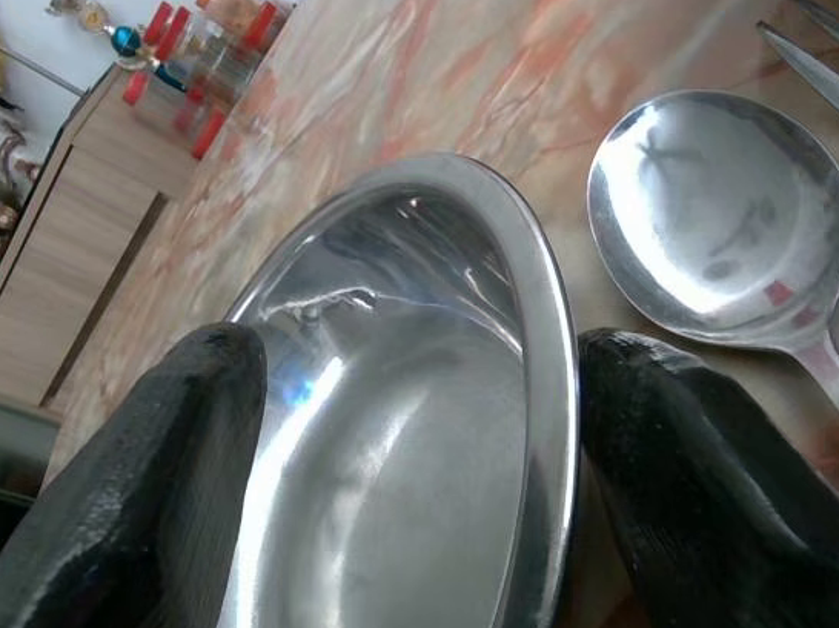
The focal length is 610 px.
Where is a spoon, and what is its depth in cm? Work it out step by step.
Location: (719, 223)
Opposite edges: (709, 343), (824, 147)
Apparent size = sqrt((824 - 709)^2 + (343 - 147)^2) = 227 px
Actual size ≈ 3.8 cm
Depth = focal length * actual size / apparent size = 610 * 3.8 / 227 = 10.2 cm
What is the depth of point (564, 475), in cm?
7.2
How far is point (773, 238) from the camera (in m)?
0.10
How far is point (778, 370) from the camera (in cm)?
10.1
